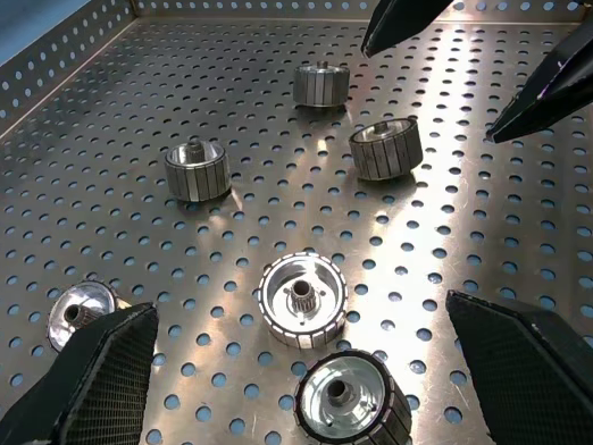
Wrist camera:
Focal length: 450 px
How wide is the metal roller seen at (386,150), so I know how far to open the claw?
I'd put it at 3.9 centimeters.
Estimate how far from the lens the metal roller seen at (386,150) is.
Roughly 25.2 centimeters from the viewpoint.
